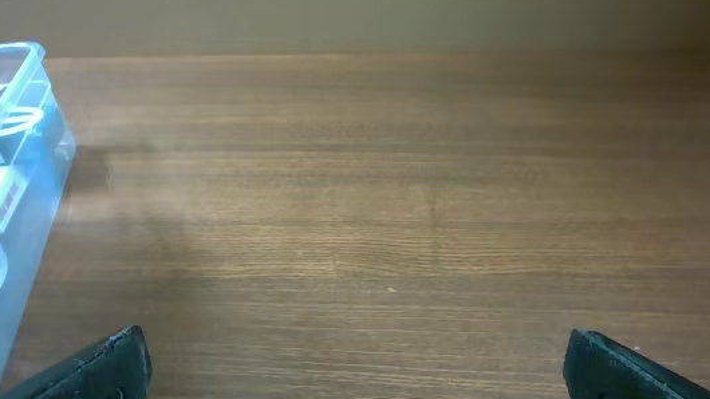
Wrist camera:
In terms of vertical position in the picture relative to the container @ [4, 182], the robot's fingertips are further down.
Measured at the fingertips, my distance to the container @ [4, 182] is 322mm.
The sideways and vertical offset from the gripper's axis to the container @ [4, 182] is 251mm to the left and 47mm down.
